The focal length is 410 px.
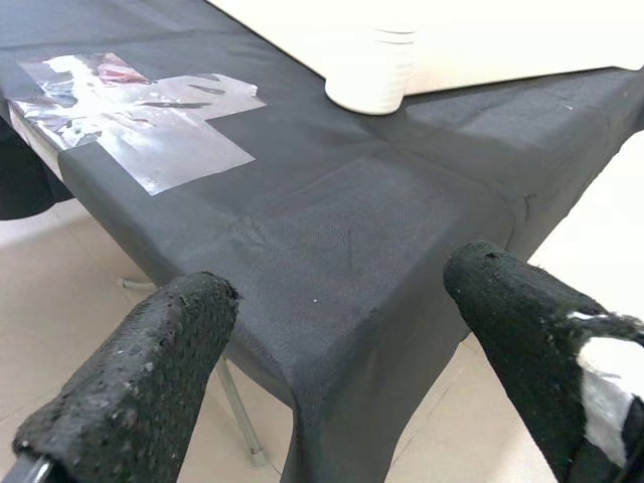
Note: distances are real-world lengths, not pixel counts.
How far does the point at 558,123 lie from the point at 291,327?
326 millimetres

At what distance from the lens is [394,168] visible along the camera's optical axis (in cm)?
25.8

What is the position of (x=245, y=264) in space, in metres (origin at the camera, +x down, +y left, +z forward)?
(0.008, 0.034, 0.177)

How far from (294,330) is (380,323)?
0.125 ft

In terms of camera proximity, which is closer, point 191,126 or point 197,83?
point 191,126

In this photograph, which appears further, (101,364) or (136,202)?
(136,202)

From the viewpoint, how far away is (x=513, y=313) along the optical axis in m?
0.075

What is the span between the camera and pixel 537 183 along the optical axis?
28.2cm

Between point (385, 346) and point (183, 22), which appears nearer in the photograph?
point (385, 346)

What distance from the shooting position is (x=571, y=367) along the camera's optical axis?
0.060 meters

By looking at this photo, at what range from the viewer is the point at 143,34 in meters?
0.335

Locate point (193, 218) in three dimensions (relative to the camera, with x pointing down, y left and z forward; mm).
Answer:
(-13, 61, 191)

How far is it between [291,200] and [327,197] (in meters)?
0.021

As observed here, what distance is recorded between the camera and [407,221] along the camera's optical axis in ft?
0.723

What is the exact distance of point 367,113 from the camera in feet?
0.978

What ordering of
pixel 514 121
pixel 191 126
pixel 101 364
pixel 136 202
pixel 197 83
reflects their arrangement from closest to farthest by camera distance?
1. pixel 101 364
2. pixel 136 202
3. pixel 191 126
4. pixel 197 83
5. pixel 514 121

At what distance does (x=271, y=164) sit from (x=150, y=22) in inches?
9.09

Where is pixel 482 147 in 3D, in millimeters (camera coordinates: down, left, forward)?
(-74, -119, 300)

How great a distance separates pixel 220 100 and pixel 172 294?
232mm

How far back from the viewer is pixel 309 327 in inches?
6.33

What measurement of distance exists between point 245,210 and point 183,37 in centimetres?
23.4

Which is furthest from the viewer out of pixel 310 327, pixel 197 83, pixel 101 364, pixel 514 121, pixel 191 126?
pixel 514 121

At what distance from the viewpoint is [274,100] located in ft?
0.963
